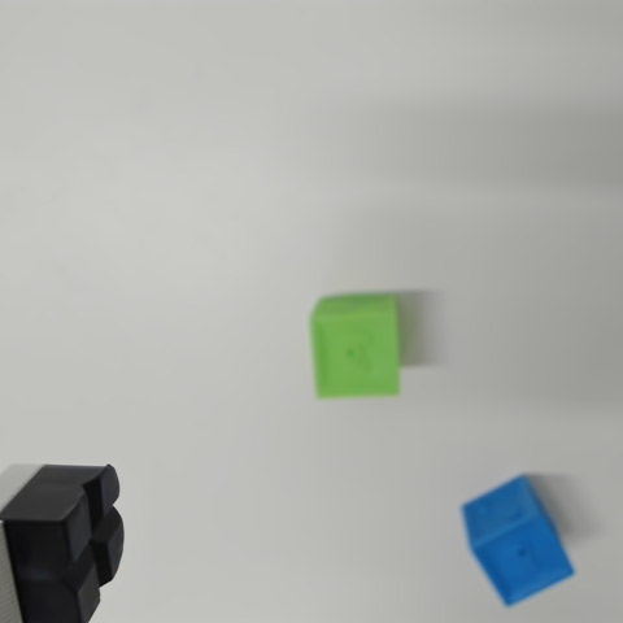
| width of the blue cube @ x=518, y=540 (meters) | 0.056 |
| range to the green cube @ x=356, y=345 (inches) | 16.3 |
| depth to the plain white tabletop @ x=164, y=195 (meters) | 0.439 |
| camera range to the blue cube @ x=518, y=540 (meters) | 0.441 |
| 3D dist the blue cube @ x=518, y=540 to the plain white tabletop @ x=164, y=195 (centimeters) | 33.0 |
